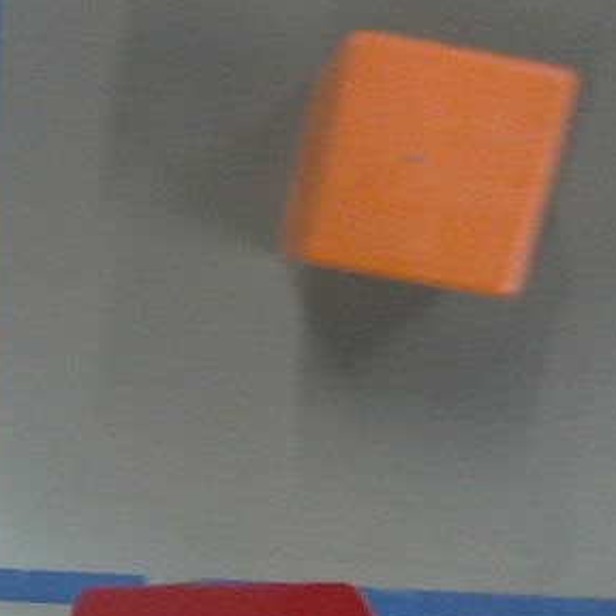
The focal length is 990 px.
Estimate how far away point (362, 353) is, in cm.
27.2
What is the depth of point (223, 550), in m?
0.283
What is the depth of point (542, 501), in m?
0.280
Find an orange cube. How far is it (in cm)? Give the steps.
Position in the image: (437, 165)
Edge pixels: (406, 281), (453, 46)
Apparent span = √((453 - 406)² + (281 - 46)²) = 240 px
Actual span ≈ 5.0 cm
Distance from the camera = focal length · actual span / apparent span = 990 · 5.0 / 240 = 20.6 cm
